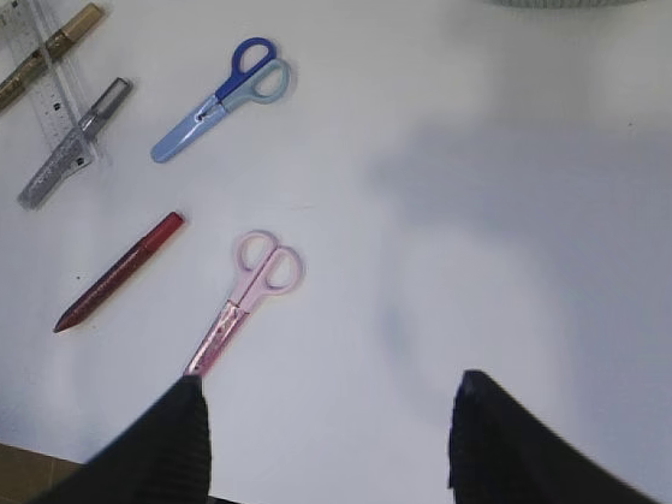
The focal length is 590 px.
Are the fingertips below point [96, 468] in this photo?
no

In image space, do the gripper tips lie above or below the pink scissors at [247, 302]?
below

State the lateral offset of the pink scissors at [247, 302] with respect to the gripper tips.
5.2cm to the left

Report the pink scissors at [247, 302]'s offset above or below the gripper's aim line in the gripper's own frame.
12.3cm down

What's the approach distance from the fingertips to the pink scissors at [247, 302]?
about 27.2cm

